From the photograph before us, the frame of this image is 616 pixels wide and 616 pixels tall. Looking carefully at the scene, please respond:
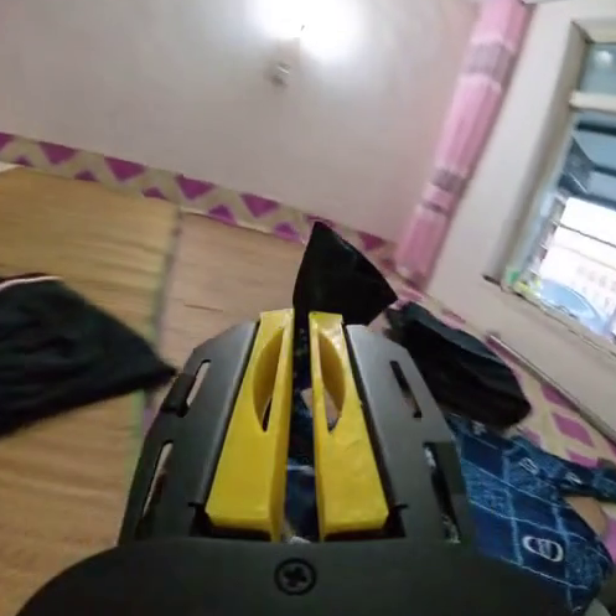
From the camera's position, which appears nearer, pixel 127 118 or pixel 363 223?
pixel 127 118

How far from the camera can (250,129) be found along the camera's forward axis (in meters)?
2.10

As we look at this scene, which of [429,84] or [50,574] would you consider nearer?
[50,574]

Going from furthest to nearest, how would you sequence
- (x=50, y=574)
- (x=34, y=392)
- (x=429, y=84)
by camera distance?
(x=429, y=84) > (x=34, y=392) > (x=50, y=574)

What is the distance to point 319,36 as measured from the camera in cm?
187.1

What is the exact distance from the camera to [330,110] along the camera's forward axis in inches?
84.54

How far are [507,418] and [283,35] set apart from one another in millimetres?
2374

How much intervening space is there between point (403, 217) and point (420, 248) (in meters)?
0.36

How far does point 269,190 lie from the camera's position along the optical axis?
92.23 inches

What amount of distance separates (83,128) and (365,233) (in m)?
2.14

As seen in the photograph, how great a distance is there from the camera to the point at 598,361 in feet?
4.55

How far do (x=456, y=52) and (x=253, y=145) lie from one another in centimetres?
171.3

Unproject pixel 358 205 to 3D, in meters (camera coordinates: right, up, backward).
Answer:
(0.381, 0.772, -2.541)

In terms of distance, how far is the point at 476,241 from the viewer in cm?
216.3

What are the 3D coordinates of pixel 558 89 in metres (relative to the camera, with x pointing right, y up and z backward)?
(1.606, 1.403, -1.633)

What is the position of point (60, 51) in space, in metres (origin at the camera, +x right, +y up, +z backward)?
(-1.527, 1.582, -1.472)

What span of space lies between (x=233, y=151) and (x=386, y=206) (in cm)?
120.3

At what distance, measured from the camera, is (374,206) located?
2.57 metres

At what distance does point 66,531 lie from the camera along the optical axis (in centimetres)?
31.4

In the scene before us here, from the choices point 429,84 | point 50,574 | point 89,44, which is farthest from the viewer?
point 429,84

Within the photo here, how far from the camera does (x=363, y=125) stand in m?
2.24

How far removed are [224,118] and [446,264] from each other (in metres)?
1.81

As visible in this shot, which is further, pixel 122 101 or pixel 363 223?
pixel 363 223
